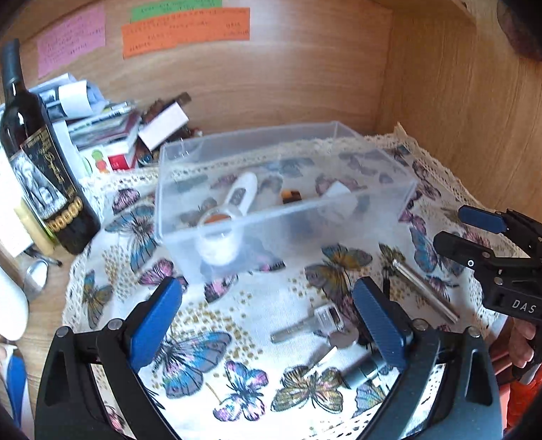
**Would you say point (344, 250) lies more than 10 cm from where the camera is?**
yes

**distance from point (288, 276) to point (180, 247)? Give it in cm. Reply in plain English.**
I get 10.0 cm.

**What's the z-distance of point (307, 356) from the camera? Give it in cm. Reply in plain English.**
14.3 cm, roughly.

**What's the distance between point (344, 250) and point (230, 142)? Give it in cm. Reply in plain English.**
That's roughly 19.6 cm.

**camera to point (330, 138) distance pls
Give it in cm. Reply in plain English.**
Around 32.4 cm.

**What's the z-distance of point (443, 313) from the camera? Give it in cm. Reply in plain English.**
About 15.3 cm from the camera.

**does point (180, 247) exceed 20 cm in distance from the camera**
no

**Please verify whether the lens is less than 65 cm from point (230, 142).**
yes

